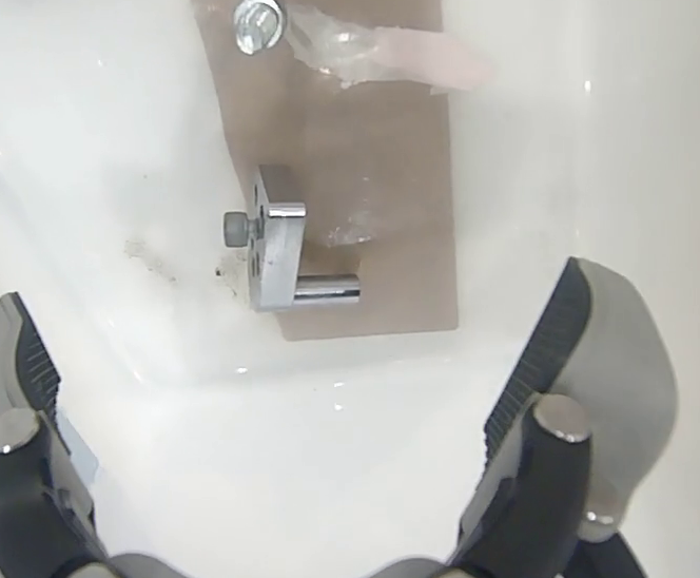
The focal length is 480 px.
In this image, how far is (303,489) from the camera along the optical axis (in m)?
0.257

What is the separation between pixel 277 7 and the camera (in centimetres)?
11.3

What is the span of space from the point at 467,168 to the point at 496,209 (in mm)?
18

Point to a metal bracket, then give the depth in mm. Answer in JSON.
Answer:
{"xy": [279, 248], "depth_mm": 136}

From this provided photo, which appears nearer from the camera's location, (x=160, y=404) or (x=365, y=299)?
(x=365, y=299)

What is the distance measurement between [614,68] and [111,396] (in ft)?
0.742

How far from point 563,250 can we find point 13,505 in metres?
0.161

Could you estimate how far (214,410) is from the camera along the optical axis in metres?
0.216

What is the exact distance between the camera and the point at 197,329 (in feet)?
0.609

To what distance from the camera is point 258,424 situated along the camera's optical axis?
0.728 ft

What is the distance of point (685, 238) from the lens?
162 mm

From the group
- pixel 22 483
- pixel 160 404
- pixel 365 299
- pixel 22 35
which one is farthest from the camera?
pixel 160 404

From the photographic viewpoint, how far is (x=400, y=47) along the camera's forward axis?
0.123 m

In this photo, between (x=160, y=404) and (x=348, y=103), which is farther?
(x=160, y=404)

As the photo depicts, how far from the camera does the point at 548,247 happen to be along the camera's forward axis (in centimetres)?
16.4

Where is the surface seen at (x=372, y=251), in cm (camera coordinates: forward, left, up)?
(16.3, -0.6, 1.4)

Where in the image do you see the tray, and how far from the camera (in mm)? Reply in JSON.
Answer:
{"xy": [641, 49], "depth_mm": 126}

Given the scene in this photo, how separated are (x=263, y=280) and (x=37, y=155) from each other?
0.278 ft

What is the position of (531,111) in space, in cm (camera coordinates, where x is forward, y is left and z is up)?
(13.6, -5.0, 5.1)
